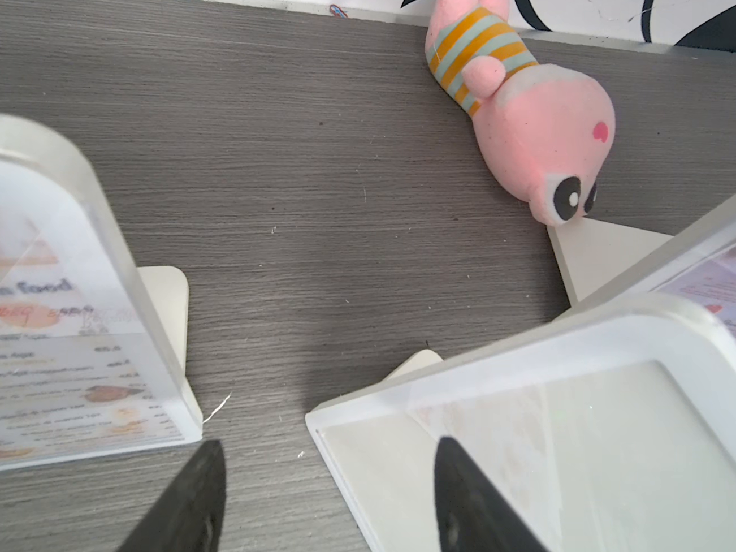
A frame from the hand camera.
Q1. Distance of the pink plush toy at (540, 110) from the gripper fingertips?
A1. 279 mm

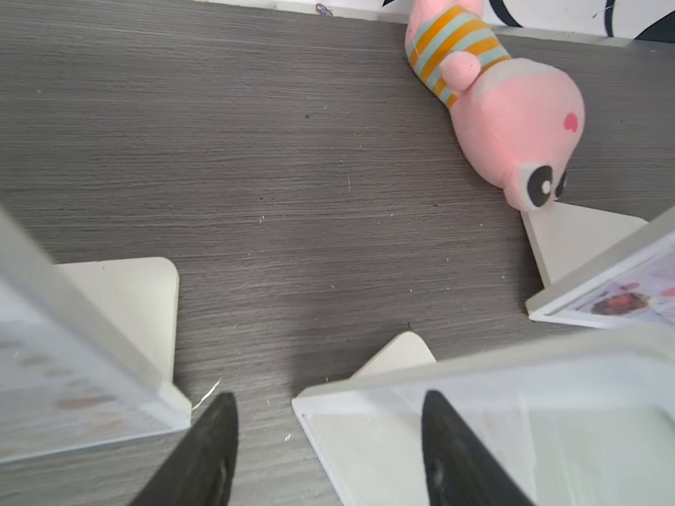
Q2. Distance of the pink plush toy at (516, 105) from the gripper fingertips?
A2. 255 mm

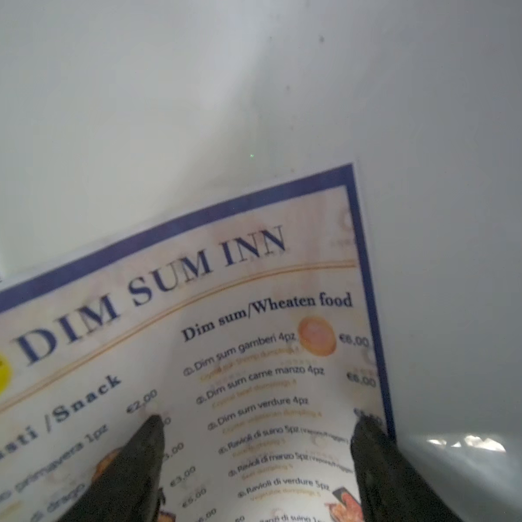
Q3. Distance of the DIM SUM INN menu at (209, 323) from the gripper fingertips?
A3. 38 mm

